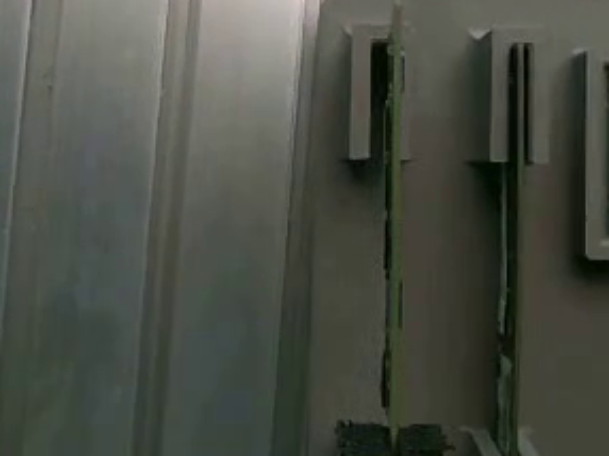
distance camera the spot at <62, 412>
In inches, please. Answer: Close to 10 inches.
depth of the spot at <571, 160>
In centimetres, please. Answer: Roughly 23 centimetres.
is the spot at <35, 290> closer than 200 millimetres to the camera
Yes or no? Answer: No.
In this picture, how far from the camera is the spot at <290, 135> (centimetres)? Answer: Its depth is about 24 centimetres.
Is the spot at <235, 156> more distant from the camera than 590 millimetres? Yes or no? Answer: No.
